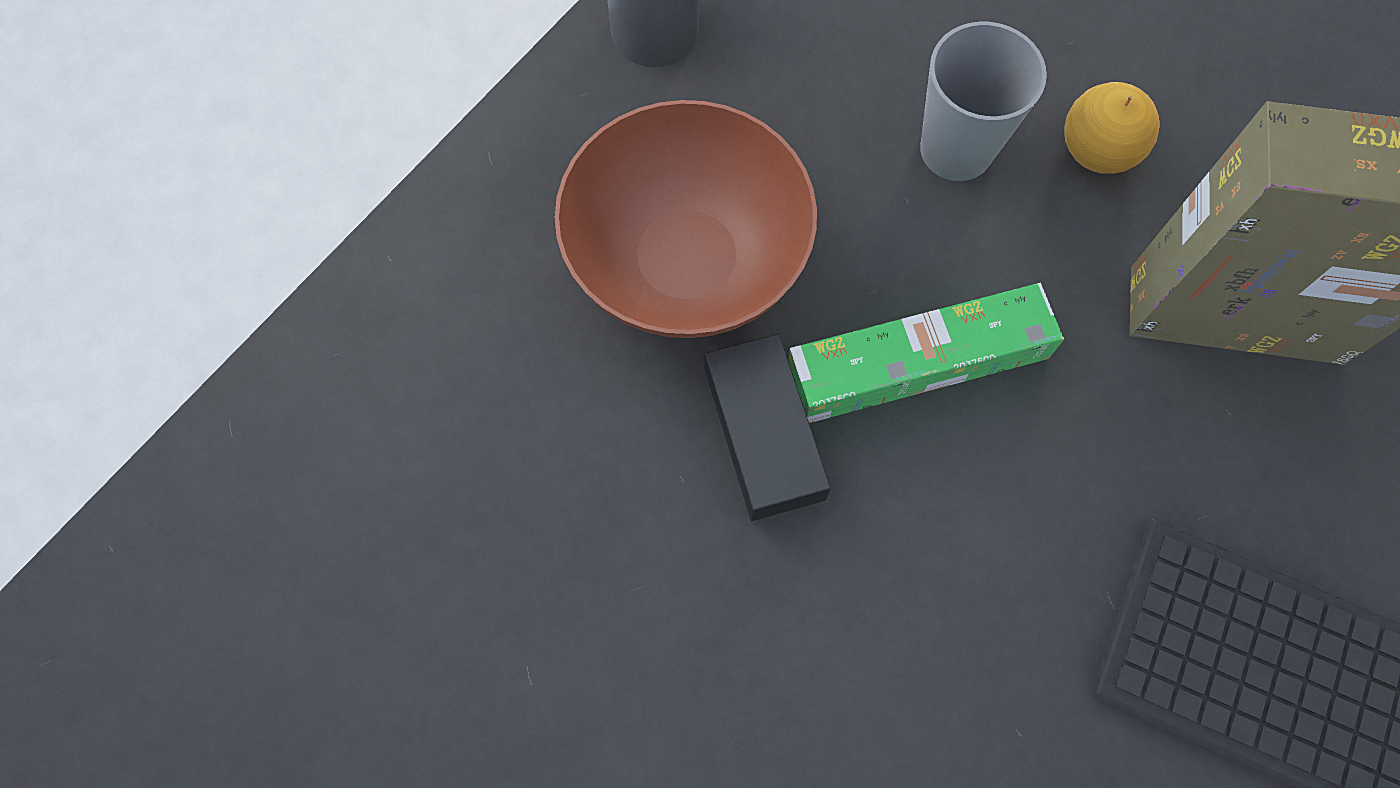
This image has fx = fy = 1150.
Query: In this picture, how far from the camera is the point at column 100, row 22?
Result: 81.8 in
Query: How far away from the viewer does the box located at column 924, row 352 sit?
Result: 31.8 in
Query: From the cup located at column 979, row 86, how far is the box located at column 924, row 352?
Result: 8.8 in
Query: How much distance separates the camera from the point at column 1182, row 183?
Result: 35.3 in
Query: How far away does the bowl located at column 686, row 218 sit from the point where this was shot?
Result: 34.7 in
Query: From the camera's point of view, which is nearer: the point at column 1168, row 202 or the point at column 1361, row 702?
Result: the point at column 1361, row 702
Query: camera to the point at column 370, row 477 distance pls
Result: 32.2 in
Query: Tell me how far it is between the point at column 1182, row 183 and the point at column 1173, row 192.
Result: 0.4 in
